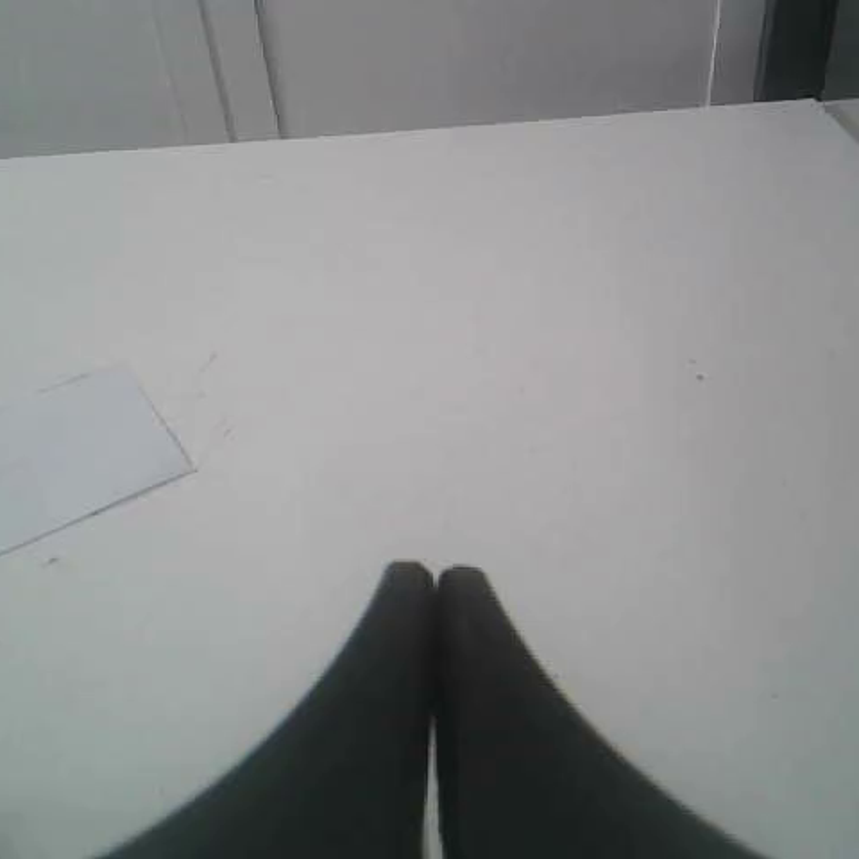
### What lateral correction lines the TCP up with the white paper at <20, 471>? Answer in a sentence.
The side offset from the fingertips to the white paper at <20, 471> works out to 18.9 centimeters left.

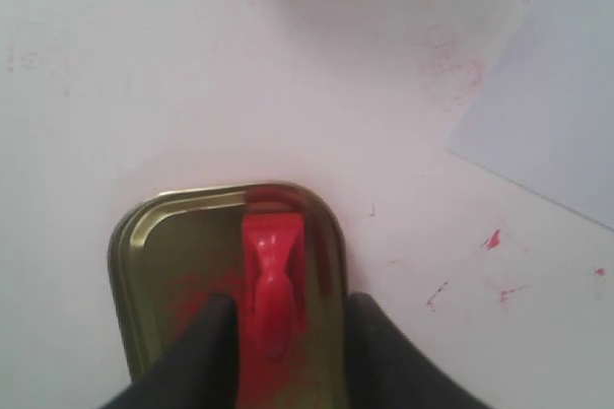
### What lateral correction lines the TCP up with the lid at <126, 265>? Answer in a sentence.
The side offset from the fingertips to the lid at <126, 265> works out to 6.0 centimeters left.

